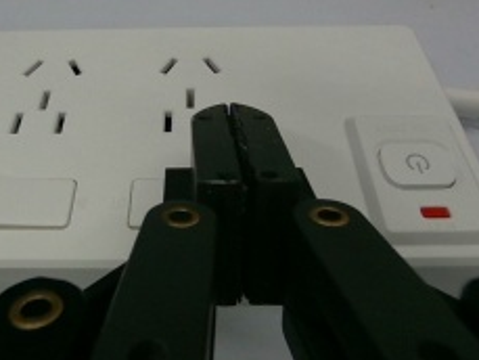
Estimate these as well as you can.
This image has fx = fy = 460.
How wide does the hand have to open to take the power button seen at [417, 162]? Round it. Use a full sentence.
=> The physical width of the power button seen at [417, 162] comes out to 2 cm.
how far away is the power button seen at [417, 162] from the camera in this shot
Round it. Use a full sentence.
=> The power button seen at [417, 162] has a depth from the camera of 12 cm.
